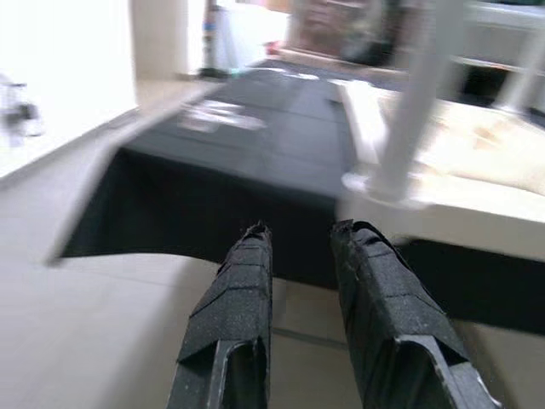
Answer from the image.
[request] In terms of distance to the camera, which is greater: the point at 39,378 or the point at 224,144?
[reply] the point at 39,378
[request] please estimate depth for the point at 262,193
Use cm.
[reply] 32.4 centimetres
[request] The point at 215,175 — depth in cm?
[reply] 32.9 centimetres
